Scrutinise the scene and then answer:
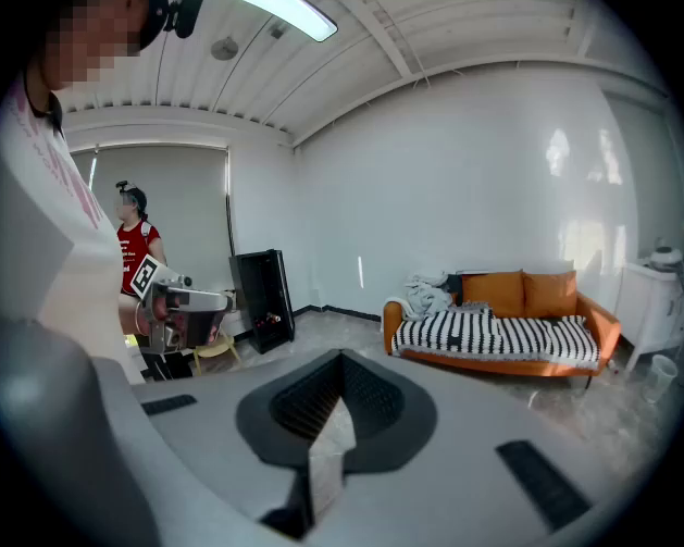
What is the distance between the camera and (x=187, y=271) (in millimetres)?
1465

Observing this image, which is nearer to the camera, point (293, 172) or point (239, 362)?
point (239, 362)

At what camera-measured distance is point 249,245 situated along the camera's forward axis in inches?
74.87

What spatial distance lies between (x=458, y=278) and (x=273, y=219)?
7.474 ft

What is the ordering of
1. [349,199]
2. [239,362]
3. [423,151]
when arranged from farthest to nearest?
[349,199]
[239,362]
[423,151]

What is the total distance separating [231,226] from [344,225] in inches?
56.59

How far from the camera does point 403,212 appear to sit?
1.510 meters

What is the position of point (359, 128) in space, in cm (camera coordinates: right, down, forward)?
(20.7, -169.9, 154.6)

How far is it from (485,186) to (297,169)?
247.1 cm

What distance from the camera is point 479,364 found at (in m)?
0.781

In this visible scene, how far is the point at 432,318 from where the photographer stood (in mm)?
1085

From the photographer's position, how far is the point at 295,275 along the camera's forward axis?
239.7 centimetres

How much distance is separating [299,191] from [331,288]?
157.9 cm

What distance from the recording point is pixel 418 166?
130.7cm

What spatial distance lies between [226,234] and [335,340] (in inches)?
72.62

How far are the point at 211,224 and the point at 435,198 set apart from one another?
246.0 centimetres

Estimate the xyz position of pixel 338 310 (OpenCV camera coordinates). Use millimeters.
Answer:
(-48, 543, 2377)

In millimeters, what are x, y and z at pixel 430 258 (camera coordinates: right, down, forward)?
(836, -142, 1450)

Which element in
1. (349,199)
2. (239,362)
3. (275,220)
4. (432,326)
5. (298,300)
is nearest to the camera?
(432,326)

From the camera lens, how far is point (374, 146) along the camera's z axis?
4.944ft

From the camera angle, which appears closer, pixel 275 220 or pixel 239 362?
pixel 239 362

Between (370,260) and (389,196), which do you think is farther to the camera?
(370,260)

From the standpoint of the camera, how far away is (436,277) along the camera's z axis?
4.283ft
